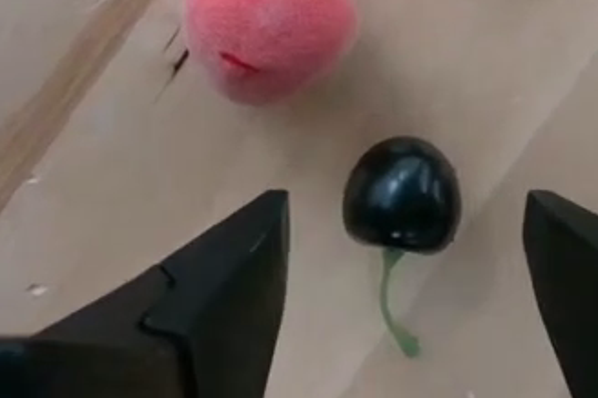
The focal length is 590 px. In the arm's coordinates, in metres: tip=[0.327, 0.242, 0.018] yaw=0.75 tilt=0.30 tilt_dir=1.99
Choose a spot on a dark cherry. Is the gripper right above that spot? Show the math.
Dark cherry: at (400, 194)
Spot straight below the gripper: (409, 209)
Offset right in the picture ~ -0.002 m
Offset up in the picture ~ 0.003 m
Picture right, in the arm's axes = (cos(yaw), sin(yaw)) = (cos(0.75), sin(0.75)) = (0.732, 0.682)
Picture up, in the arm's axes = (-sin(yaw), cos(yaw)) = (-0.682, 0.732)
Move = offset right * picture right + offset up * picture up = -0.002 * (0.732, 0.682) + 0.003 * (-0.682, 0.732) = (-0.004, 0.001) m
Target = tip + move = (0.327, 0.242) + (-0.004, 0.001) = (0.323, 0.243) m
Length of the move = sqrt((-0.004)**2 + 0.001**2) = 0.004 m
Lined up (within 0.02 m)? 0.004 < 0.02, so yes
